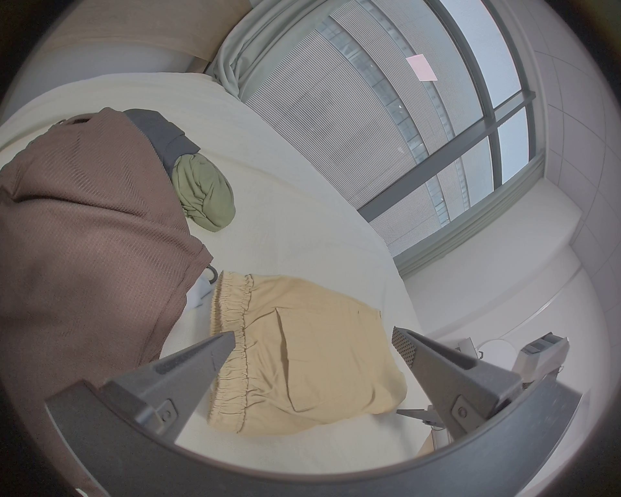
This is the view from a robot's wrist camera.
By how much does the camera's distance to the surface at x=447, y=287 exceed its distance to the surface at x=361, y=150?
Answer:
I'd say 47.2 cm.
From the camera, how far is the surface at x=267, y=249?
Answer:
The camera is 29.0 cm from the surface at x=267, y=249.
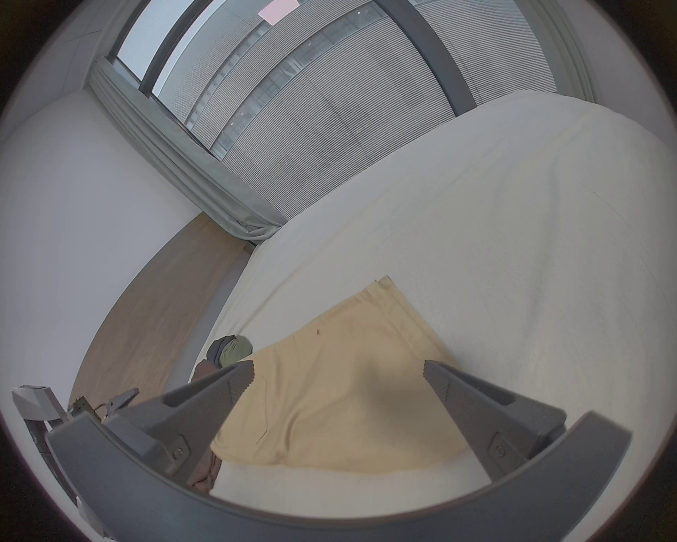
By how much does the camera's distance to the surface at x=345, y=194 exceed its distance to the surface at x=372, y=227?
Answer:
I'd say 33.3 cm.
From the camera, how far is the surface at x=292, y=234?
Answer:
The camera is 86.9 cm from the surface at x=292, y=234.
